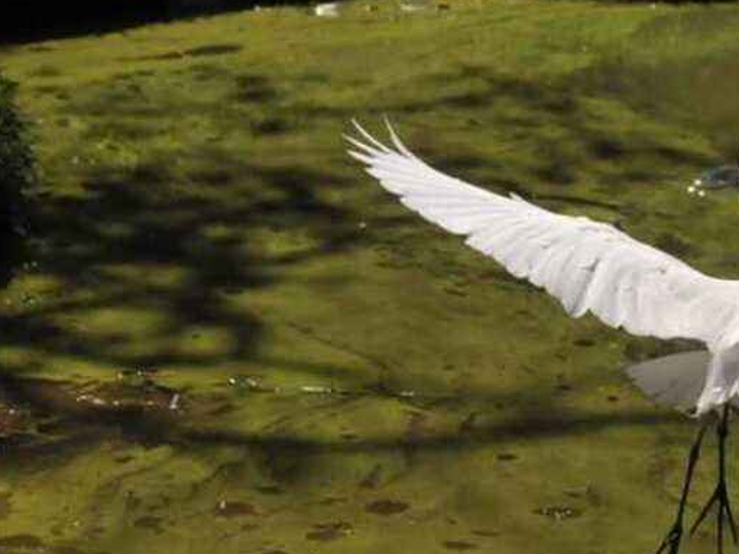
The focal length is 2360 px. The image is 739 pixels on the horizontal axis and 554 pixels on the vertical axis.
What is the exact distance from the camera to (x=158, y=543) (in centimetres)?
495

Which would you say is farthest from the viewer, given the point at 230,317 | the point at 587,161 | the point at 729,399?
the point at 587,161

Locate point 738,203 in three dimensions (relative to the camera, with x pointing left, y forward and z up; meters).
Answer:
(-1.10, 6.99, 0.22)

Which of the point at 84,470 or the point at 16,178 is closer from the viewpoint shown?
the point at 84,470

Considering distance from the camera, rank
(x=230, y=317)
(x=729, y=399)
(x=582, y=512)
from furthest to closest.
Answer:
(x=230, y=317), (x=582, y=512), (x=729, y=399)

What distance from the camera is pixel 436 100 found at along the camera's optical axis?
7957mm

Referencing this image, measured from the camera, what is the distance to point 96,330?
19.9ft

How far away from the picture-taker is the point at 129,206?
692 cm

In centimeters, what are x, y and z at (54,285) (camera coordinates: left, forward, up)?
(83, 635, -2)

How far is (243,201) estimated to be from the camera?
22.8 ft

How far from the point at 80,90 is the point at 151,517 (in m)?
3.21

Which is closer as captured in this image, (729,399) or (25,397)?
(729,399)

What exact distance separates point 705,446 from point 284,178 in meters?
2.10

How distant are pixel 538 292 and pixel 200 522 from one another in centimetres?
165

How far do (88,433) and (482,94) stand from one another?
294cm

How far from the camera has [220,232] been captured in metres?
6.75

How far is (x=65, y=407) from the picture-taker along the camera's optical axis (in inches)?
221

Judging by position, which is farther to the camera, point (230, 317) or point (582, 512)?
point (230, 317)

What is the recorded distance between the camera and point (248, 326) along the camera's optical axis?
6.11 metres

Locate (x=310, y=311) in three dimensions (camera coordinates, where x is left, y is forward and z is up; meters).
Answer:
(0.15, 6.20, -0.09)

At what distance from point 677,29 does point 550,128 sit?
126 centimetres

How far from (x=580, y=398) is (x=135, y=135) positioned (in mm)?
2347

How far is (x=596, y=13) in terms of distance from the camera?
8.98 meters
